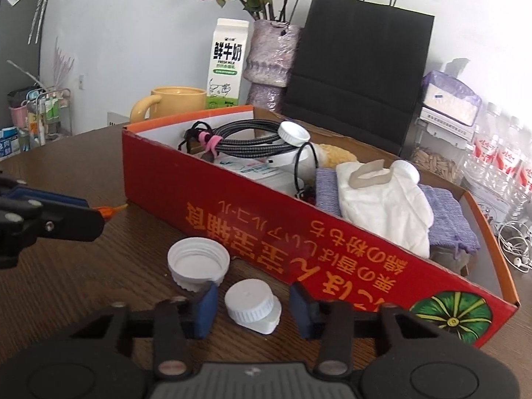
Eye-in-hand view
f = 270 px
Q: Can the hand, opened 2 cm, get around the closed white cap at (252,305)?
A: no
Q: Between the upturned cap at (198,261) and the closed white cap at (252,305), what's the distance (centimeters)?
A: 4.9
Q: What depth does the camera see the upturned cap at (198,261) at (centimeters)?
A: 17.9
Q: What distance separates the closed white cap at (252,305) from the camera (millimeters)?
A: 155
